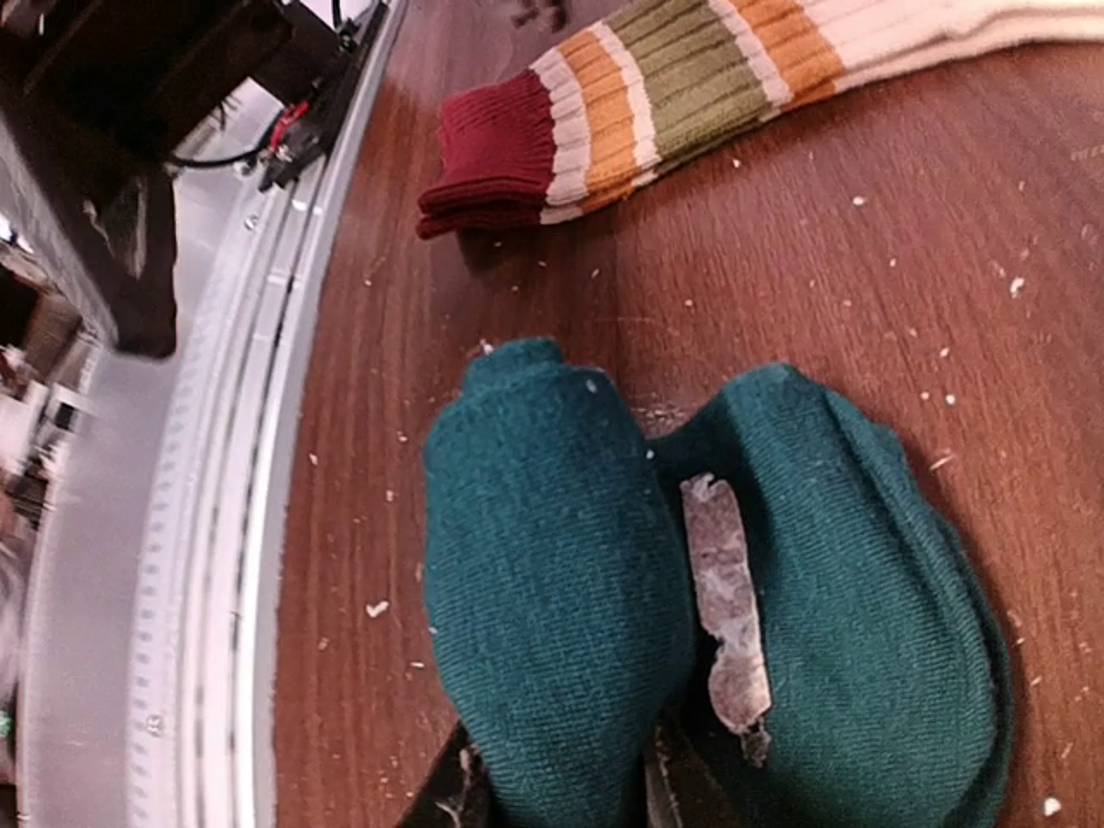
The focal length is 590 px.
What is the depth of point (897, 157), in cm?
10.7
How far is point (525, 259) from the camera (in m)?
0.16
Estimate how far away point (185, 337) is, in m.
0.31
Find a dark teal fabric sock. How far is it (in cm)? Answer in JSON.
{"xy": [561, 590], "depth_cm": 7.1}
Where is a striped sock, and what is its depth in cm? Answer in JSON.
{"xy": [664, 78], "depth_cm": 14.3}
